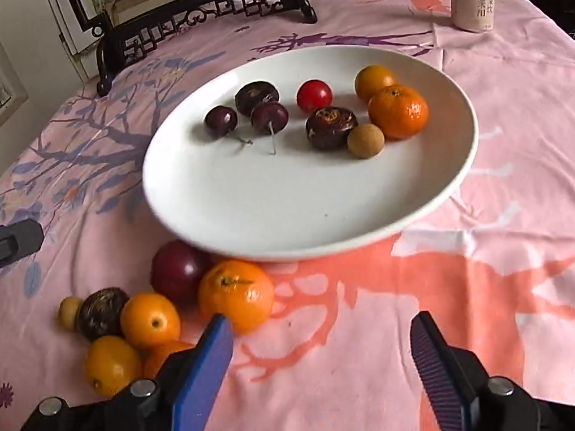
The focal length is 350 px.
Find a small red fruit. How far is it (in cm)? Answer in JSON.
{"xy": [314, 95], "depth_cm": 27.1}
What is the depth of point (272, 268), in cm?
20.7
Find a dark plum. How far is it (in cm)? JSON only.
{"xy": [254, 95], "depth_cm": 29.1}
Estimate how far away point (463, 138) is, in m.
0.214
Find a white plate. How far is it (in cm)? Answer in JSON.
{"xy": [232, 199], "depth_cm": 24.1}
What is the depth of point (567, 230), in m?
0.185
